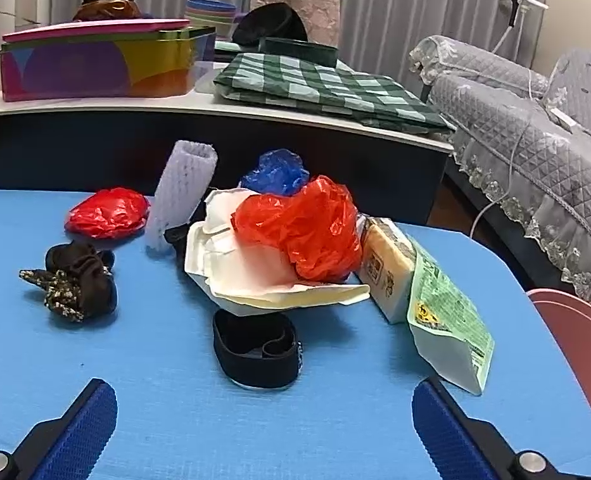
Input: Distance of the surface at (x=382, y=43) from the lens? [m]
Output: 1.989 m
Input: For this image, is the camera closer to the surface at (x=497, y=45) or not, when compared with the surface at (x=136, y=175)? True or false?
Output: false
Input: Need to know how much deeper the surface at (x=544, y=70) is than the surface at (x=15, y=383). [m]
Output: 1.669 m
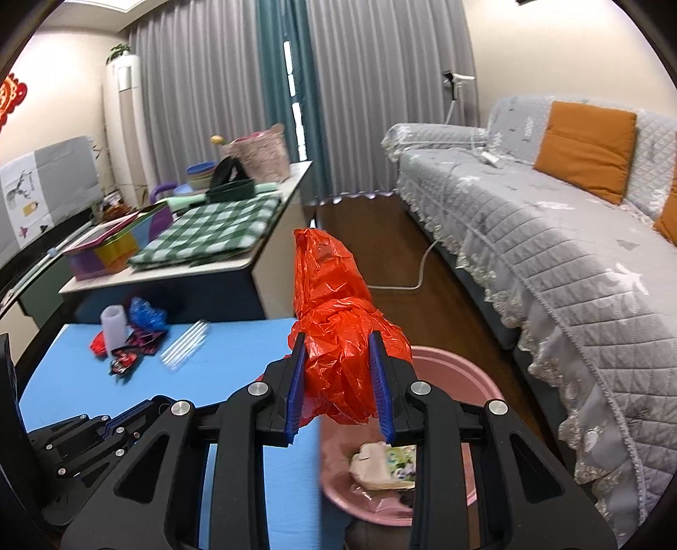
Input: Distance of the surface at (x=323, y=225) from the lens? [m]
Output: 1.631 m
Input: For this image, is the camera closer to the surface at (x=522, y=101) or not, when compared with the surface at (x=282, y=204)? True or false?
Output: false
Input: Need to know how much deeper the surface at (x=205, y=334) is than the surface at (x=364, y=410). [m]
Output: 0.256 m
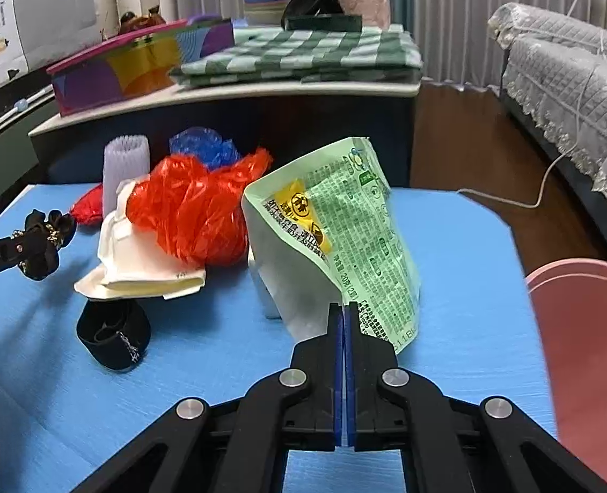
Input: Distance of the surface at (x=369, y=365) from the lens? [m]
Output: 0.085 m
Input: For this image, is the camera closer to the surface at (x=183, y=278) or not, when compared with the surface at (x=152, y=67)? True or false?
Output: true
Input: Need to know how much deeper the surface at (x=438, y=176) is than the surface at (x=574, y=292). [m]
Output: 0.652 m
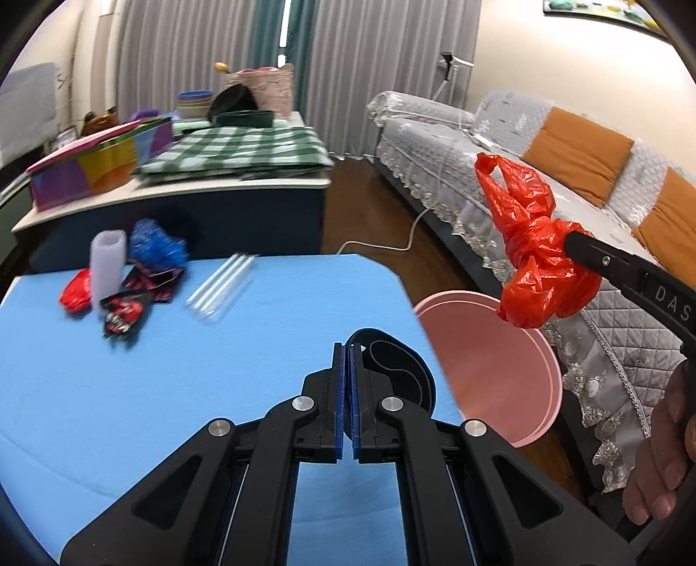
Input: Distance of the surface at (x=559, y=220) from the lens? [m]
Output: 0.140 m
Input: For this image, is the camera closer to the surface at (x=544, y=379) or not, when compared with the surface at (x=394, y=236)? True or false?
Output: true
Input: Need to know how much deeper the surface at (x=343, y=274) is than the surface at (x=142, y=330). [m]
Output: 0.110 m
